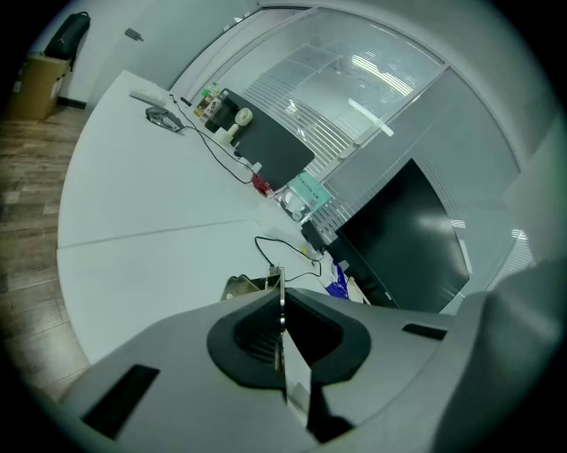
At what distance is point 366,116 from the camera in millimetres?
441

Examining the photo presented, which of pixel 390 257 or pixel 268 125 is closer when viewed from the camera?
pixel 390 257

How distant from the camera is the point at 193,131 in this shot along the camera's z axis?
0.36m

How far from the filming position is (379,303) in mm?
448

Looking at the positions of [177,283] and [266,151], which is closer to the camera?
[177,283]

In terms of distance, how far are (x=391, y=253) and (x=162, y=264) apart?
50.5 cm

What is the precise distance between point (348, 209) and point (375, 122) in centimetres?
40.6

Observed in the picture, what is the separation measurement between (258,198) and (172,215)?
10.92 inches

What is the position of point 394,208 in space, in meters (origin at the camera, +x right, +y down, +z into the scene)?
(0.328, -0.048, 0.327)

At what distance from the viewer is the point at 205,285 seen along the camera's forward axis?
4.24 inches

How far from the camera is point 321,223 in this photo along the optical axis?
538 millimetres

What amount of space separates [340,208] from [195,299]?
543 mm

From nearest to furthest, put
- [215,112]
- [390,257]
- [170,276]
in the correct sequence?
[170,276]
[390,257]
[215,112]

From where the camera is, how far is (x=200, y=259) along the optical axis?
4.79 inches

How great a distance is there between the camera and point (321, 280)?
296mm

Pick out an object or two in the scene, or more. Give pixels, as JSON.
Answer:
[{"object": "plate", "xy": [281, 305]}]

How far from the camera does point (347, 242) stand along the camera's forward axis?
14.73 inches

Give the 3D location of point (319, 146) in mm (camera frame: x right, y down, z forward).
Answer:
(153, -336, 513)
